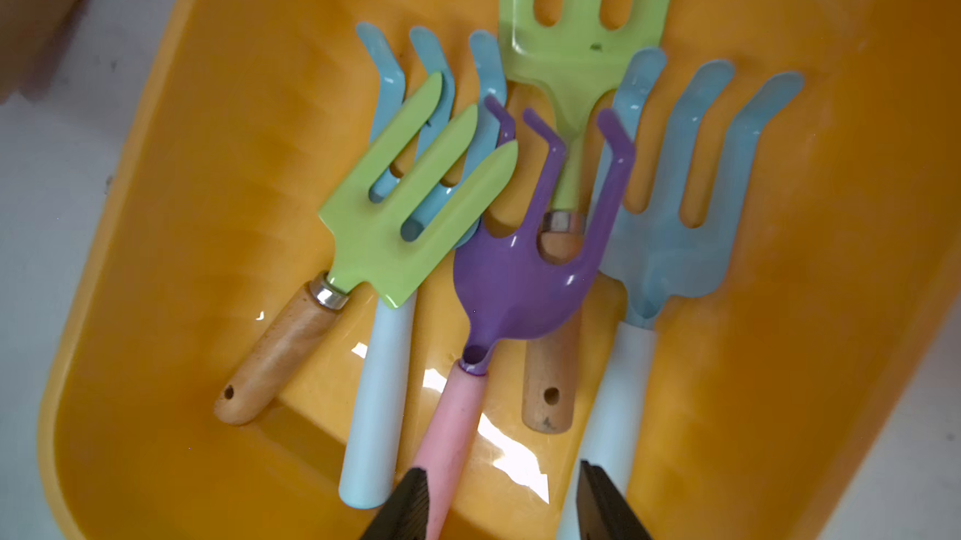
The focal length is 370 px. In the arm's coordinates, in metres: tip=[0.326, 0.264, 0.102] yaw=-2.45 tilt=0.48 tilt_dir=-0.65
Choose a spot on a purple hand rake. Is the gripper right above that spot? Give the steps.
Purple hand rake: pixel (512, 285)
Where the gripper would land: (527, 405)
Error right in the image ~ -0.007 m
Error up in the image ~ 0.048 m
Image right, in the arm's axes = (cos(yaw), sin(yaw)) = (cos(-2.45), sin(-2.45)) = (-0.770, -0.638)
Image up, in the arm's axes = (-sin(yaw), cos(yaw)) = (0.638, -0.770)
Move = error right * image right + error up * image up = -0.007 * (-0.770, -0.638) + 0.048 * (0.638, -0.770) = (0.036, -0.032) m
Target = tip + move = (0.326, 0.264) + (0.036, -0.032) = (0.362, 0.232) m
Distance to move = sqrt(0.036**2 + (-0.032)**2) = 0.048 m
Lined up (within 0.02 m)? 0.048 >= 0.02, so no
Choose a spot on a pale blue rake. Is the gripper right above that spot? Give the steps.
Pale blue rake: pixel (378, 394)
Where the gripper would land: (527, 405)
Error right in the image ~ -0.072 m
Error up in the image ~ -0.002 m
Image right, in the arm's axes = (cos(yaw), sin(yaw)) = (cos(-2.45), sin(-2.45)) = (-0.770, -0.638)
Image up, in the arm's axes = (-sin(yaw), cos(yaw)) = (0.638, -0.770)
Move = error right * image right + error up * image up = -0.072 * (-0.770, -0.638) + (-0.002) * (0.638, -0.770) = (0.054, 0.047) m
Target = tip + move = (0.326, 0.264) + (0.054, 0.047) = (0.380, 0.311) m
Distance to move = sqrt(0.054**2 + 0.047**2) = 0.072 m
Lined up (within 0.02 m)? 0.072 >= 0.02, so no
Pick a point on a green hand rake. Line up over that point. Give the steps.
Green hand rake: pixel (398, 224)
Where the gripper would land: (527, 405)
Error right in the image ~ -0.061 m
Error up in the image ~ 0.072 m
Image right, in the arm's axes = (cos(yaw), sin(yaw)) = (cos(-2.45), sin(-2.45)) = (-0.770, -0.638)
Image up, in the arm's axes = (-sin(yaw), cos(yaw)) = (0.638, -0.770)
Move = error right * image right + error up * image up = -0.061 * (-0.770, -0.638) + 0.072 * (0.638, -0.770) = (0.093, -0.017) m
Target = tip + move = (0.326, 0.264) + (0.093, -0.017) = (0.419, 0.247) m
Distance to move = sqrt(0.093**2 + (-0.017)**2) = 0.095 m
Lined up already (within 0.02 m)? 0.095 >= 0.02, so no
